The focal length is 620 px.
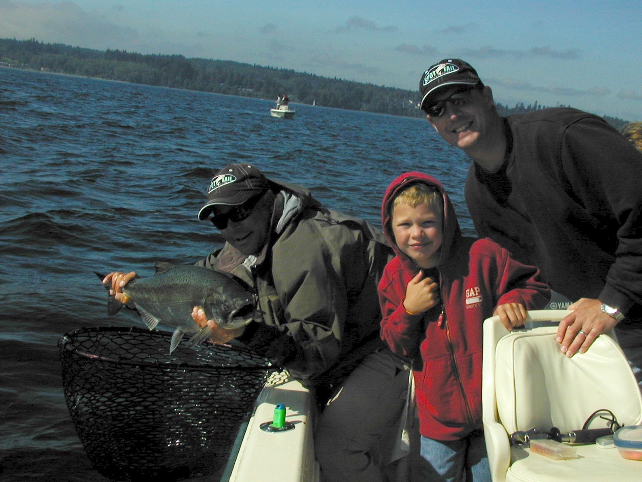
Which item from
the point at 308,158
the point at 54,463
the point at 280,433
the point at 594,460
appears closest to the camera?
the point at 594,460

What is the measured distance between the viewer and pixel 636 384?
280 centimetres

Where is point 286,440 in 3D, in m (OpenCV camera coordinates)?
(-0.17, 1.00, 3.10)

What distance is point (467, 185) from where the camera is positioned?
12.4 feet

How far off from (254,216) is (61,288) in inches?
218

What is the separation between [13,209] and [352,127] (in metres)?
59.2

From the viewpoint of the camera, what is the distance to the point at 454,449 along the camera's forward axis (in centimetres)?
337

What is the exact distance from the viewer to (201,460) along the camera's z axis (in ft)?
13.8

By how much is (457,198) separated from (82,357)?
1698 centimetres

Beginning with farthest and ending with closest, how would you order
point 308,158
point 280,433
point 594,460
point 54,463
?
1. point 308,158
2. point 54,463
3. point 280,433
4. point 594,460

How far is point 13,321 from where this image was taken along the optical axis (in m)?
7.08

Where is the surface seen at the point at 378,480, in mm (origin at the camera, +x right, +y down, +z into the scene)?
(334, 1397, 3607)

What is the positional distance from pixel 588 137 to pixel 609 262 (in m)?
0.71

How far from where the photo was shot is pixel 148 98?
74125 mm

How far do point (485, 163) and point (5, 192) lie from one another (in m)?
12.2

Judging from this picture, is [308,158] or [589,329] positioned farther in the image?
[308,158]

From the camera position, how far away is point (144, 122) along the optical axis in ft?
113

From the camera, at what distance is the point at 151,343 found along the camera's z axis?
4.78 m

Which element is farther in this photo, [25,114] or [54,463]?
[25,114]

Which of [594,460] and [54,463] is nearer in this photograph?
[594,460]

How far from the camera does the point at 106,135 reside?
84.0ft

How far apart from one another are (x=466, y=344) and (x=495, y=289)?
331mm

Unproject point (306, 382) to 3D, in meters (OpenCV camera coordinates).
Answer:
(-0.08, 0.82, 3.61)
